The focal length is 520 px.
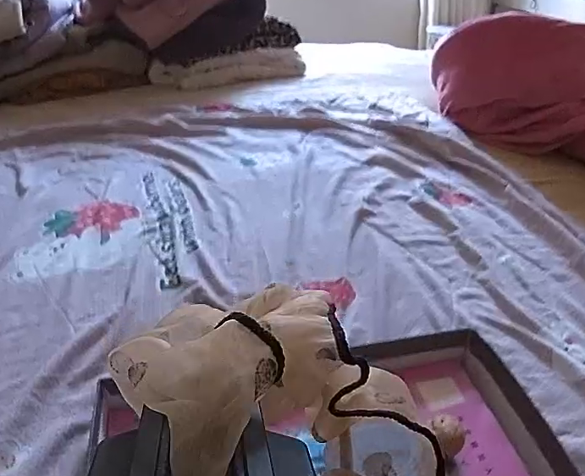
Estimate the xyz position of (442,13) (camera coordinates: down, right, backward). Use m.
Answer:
(-1.286, 0.907, -2.764)

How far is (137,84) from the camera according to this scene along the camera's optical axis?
1.194m

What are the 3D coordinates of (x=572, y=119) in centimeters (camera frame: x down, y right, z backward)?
(-20.1, 48.7, -79.0)

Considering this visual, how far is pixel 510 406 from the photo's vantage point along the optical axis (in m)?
0.361

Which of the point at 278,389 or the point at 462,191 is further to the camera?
the point at 462,191

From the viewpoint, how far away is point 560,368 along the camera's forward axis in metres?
0.407

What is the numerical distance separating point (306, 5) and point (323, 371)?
9.629 ft

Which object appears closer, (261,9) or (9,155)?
(9,155)

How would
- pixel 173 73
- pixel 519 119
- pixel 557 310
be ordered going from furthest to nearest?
1. pixel 173 73
2. pixel 519 119
3. pixel 557 310

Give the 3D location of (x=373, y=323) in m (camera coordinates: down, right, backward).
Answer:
(0.077, 0.075, -0.471)

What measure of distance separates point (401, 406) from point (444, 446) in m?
0.229

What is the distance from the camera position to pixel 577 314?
0.474 metres

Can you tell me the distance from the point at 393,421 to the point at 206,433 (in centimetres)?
5.1

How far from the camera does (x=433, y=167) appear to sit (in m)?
0.749

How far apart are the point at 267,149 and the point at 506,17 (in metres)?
0.512

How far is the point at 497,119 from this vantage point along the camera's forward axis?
86.3 cm

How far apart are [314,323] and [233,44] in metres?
1.180

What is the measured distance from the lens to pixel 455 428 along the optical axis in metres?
0.326

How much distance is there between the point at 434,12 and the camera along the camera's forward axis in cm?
275.9

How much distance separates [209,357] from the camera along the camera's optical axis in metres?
0.098

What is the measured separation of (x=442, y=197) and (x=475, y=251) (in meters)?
0.123

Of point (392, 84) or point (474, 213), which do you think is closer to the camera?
point (474, 213)

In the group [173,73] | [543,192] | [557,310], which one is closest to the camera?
[557,310]
